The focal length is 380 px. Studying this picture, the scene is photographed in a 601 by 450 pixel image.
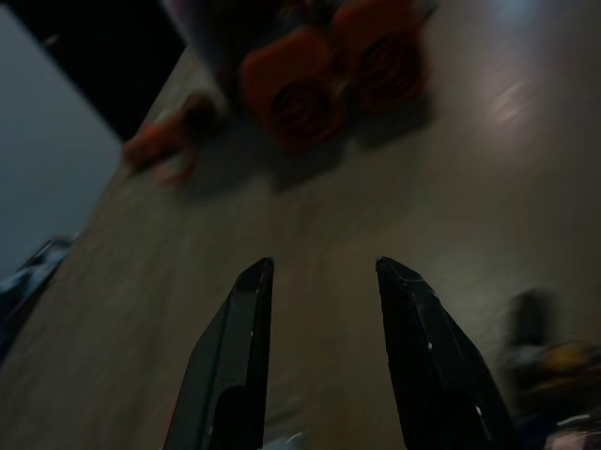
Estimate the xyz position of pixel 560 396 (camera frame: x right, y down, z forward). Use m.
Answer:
(0.076, 0.050, 0.110)

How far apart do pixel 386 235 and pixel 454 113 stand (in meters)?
0.110

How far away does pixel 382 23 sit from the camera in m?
0.248

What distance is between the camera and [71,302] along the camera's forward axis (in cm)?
29.2

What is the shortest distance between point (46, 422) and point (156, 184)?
0.745 ft

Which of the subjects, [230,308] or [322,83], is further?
[322,83]

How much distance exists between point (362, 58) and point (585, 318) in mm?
207

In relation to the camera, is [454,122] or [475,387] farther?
[454,122]

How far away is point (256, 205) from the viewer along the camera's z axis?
10.77 inches

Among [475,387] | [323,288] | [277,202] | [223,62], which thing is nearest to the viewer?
[475,387]

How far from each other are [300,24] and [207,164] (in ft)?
0.499

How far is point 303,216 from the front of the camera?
9.47 inches

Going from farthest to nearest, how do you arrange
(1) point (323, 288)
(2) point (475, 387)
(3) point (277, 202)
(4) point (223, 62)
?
(4) point (223, 62), (3) point (277, 202), (1) point (323, 288), (2) point (475, 387)

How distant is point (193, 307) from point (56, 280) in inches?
7.07

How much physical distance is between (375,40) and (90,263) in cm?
28.9

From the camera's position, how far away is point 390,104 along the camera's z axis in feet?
0.931

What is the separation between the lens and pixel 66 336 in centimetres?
26.4

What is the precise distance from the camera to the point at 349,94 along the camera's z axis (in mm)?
291

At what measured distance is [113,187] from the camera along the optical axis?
16.67 inches

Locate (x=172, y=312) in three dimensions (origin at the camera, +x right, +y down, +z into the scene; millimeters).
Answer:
(-79, 53, 232)

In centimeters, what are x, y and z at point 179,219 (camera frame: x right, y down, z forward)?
(-9.8, -0.6, 30.9)

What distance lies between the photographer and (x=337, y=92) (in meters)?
0.281

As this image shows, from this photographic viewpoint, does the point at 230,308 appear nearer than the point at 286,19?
Yes
